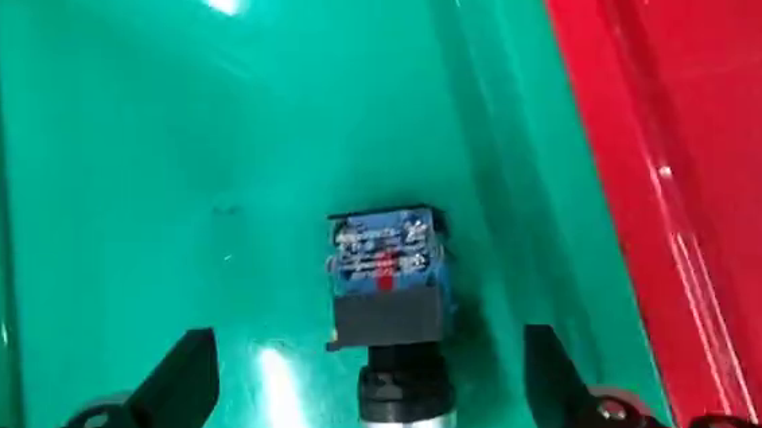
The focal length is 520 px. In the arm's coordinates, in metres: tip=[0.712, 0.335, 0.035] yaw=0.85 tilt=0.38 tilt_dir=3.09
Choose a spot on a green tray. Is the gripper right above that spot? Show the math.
Green tray: pixel (133, 120)
Spot straight below the gripper: (375, 331)
Error right in the picture ≈ -0.114 m
Error up in the picture ≈ 0.077 m
Picture right, in the arm's axes = (cos(yaw), sin(yaw)) = (cos(0.85), sin(0.85)) = (0.660, 0.751)
Picture up, in the arm's axes = (-sin(yaw), cos(yaw)) = (-0.751, 0.660)
Move = error right · picture right + error up · picture up = -0.114 · (0.660, 0.751) + 0.077 · (-0.751, 0.660) = (-0.133, -0.035) m
Target = tip + move = (0.712, 0.335) + (-0.133, -0.035) = (0.579, 0.300) m
Length of the move = √((-0.133)² + (-0.035)²) = 0.138 m
Lined up (within 0.02 m)? 0.138 ≥ 0.02, so no
